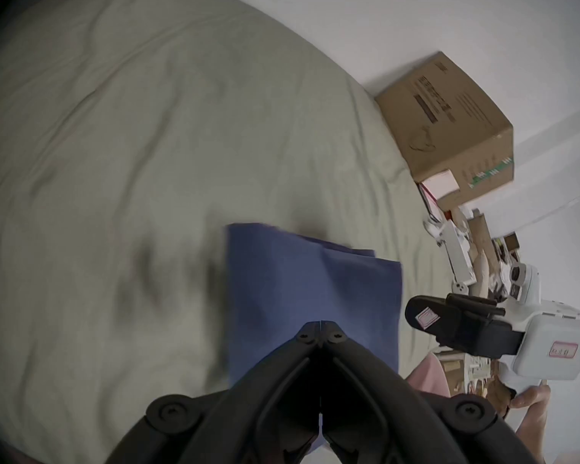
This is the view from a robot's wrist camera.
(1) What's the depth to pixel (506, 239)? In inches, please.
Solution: Pixel (506, 239) sits about 71.4in away.
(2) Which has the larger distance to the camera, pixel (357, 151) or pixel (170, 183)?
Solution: Pixel (357, 151) is farther.
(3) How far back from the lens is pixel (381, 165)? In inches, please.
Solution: Depth: 21.2in.
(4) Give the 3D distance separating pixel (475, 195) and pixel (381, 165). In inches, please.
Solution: Around 33.0in, point to point.
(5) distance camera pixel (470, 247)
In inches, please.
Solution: I'd say 44.1in.
